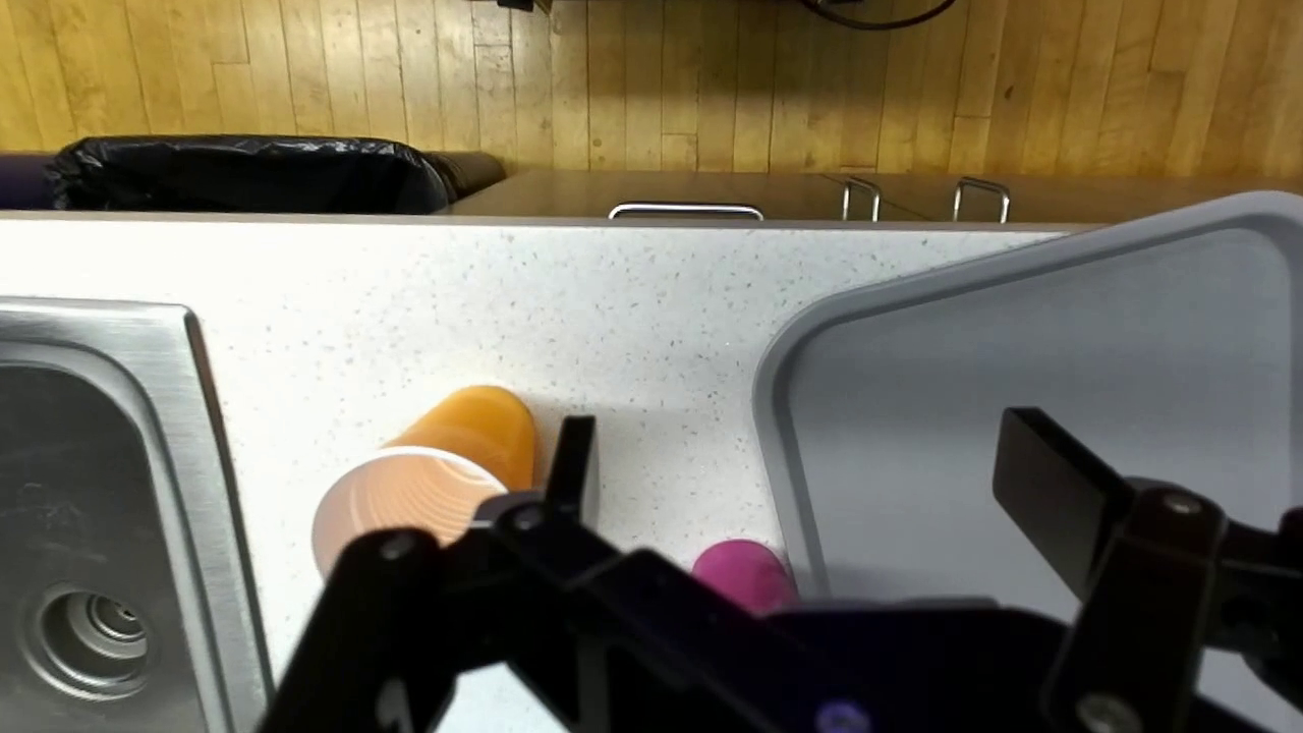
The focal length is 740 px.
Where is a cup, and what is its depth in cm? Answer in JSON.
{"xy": [459, 459], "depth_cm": 29.2}
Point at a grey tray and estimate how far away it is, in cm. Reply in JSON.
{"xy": [1120, 327], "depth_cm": 39.2}
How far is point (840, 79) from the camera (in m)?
1.167
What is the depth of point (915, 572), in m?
0.440
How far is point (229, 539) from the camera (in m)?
0.433
